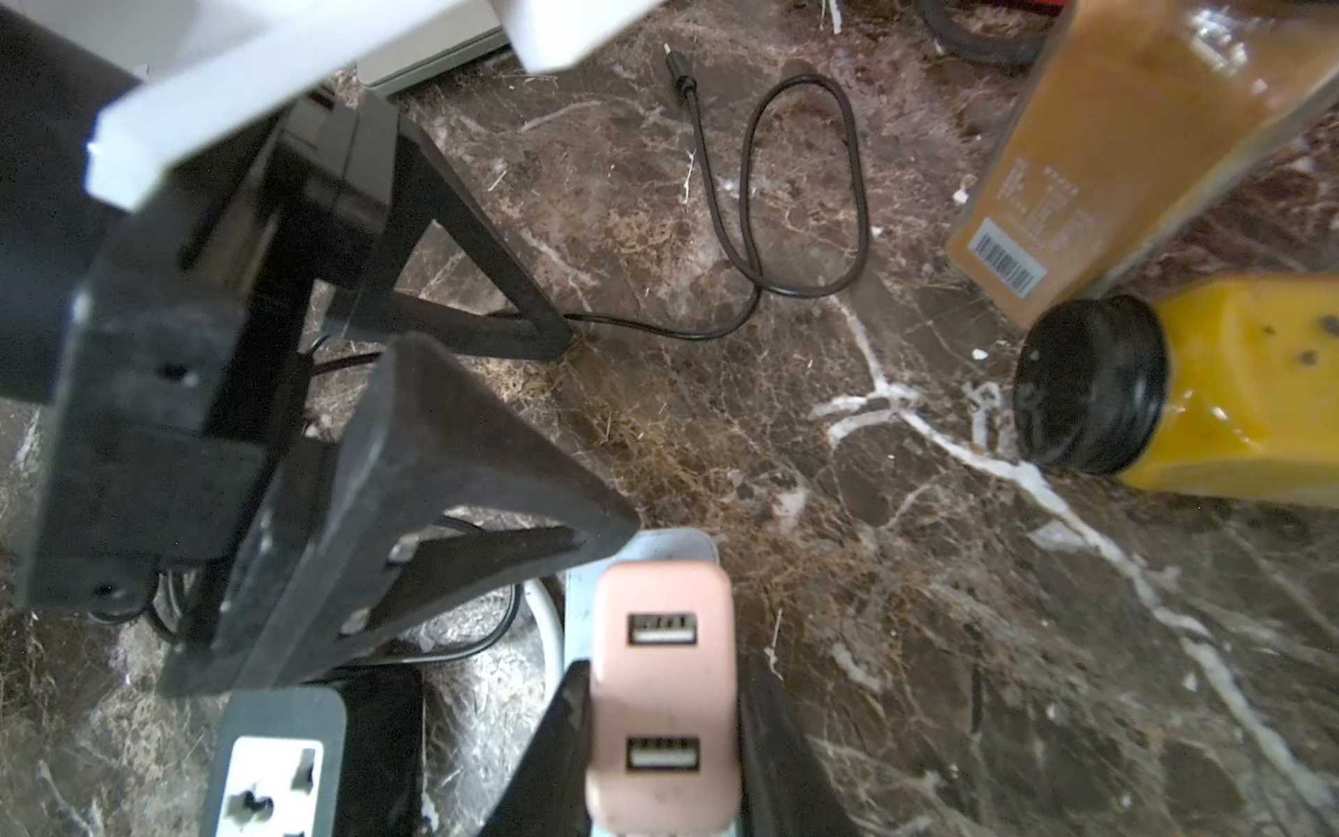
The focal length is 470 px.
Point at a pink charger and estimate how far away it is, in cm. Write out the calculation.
Position in the image: (662, 774)
Edge pixels: (591, 698), (736, 698)
Size in the image = 736 − 591 = 145 px
Actual size ≈ 2.4 cm
Distance = focal length × actual size ÷ size in the image = 470 × 2.4 ÷ 145 = 7.8 cm
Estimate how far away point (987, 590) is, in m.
0.14
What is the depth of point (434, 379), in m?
0.07
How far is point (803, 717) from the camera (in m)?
0.14
